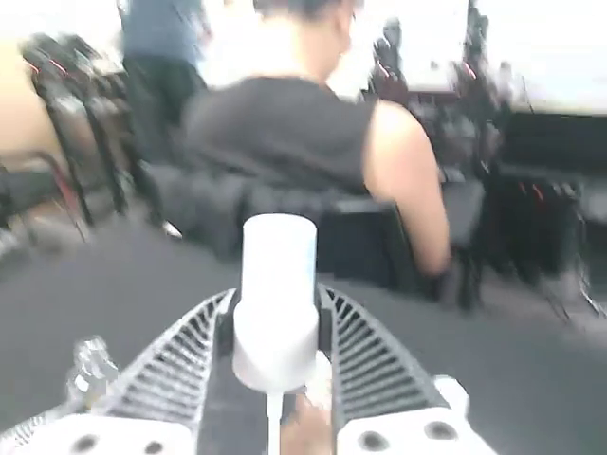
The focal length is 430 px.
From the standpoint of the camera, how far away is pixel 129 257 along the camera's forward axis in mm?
649

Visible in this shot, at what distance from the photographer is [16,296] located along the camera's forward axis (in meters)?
0.596

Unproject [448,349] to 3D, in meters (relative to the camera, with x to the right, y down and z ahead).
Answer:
(0.156, 0.131, 0.449)

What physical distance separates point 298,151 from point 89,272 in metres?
0.349

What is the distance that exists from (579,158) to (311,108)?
1259 millimetres

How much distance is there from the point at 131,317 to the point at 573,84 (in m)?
1.879

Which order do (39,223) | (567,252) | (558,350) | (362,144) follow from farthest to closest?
(39,223)
(567,252)
(362,144)
(558,350)

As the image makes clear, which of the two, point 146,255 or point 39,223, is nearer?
point 146,255

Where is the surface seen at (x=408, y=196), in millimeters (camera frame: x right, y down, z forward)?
(150, -36, 584)

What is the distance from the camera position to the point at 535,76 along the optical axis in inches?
70.39

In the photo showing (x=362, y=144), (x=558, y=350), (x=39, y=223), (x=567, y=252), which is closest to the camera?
(x=558, y=350)

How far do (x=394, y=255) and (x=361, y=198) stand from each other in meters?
0.092

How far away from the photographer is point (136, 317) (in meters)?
0.530

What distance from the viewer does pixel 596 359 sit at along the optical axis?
16.52 inches

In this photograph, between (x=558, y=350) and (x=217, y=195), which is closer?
(x=558, y=350)

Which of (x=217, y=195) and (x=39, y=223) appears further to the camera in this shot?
(x=39, y=223)

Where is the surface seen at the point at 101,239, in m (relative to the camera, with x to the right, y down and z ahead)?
(-0.321, 0.027, 0.706)

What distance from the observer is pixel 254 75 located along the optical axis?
0.617m

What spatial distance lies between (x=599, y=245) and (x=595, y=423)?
1.456 metres

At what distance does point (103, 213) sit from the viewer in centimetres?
226.3

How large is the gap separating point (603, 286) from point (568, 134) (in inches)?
22.56

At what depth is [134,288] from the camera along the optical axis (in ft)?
1.908

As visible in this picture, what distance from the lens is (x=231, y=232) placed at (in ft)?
2.029
